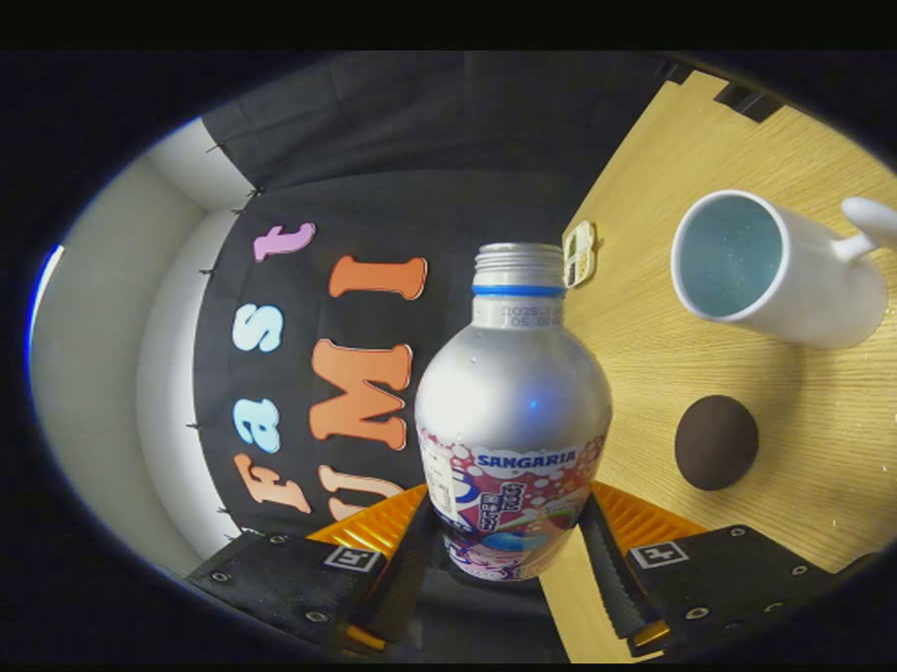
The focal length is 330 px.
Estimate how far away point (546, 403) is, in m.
0.081
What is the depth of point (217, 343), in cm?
71.3
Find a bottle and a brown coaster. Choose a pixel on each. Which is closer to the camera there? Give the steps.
Bottle: pixel (512, 411), depth: about 8.0 cm
Brown coaster: pixel (717, 439), depth: about 15.5 cm
Comparison: 8.0 < 15.5
Closer to the camera: bottle
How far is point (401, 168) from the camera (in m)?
0.675
